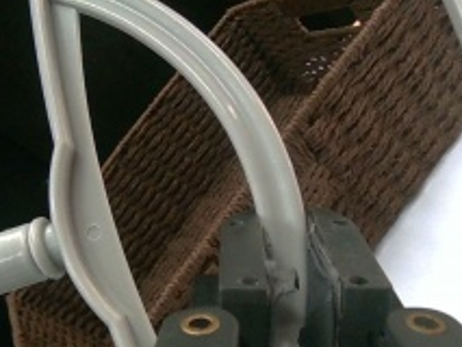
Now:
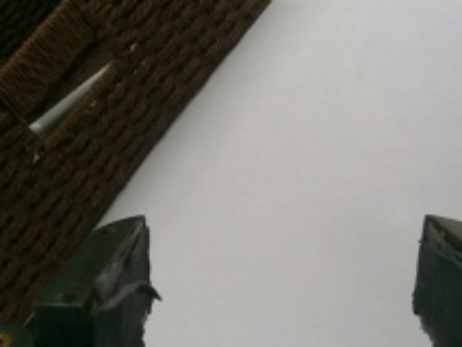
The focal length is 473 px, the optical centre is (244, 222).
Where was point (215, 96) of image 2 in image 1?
[441, 209]
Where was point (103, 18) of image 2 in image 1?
[326, 140]
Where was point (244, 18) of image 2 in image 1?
out of view
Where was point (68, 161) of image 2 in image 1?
hidden
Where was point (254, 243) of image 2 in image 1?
out of view
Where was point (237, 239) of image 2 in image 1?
out of view
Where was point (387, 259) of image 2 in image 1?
out of view
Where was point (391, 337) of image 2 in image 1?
out of view
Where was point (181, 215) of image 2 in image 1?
out of view
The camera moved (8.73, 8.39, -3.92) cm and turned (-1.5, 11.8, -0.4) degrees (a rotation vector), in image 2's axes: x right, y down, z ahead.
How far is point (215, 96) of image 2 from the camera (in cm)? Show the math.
Match in image 1: (441, 209)
Lens distortion: small
Without the rotation = (441, 209) rotated by (1.5, -11.8, 0.4) degrees = (335, 199)
Parallax in x = 335 - 215 = 120 px
Pixels from centre = 335 - 244 = 91 px
Depth = (focal length * move right - pixels from centre * move ahead) / parallax = (473 * 8.73 - 91 * (-3.92)) / 120 = (4129.29 - (-356.72)) / 120 = 4486.01 / 120 = 37.4 cm
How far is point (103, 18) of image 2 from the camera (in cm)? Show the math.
Match in image 1: (326, 140)
Lens distortion: small
Without the rotation = (326, 140) rotated by (1.5, -11.8, 0.4) degrees = (229, 129)
Parallax in x = 229 - 103 = 126 px
Pixels from centre = 229 - 244 = -15 px
Depth = (focal length * move right - pixels from centre * move ahead) / parallax = (473 * 8.73 - (-15) * (-3.92)) / 126 = (4129.29 - 58.8) / 126 = 4070.49 / 126 = 32.3 cm
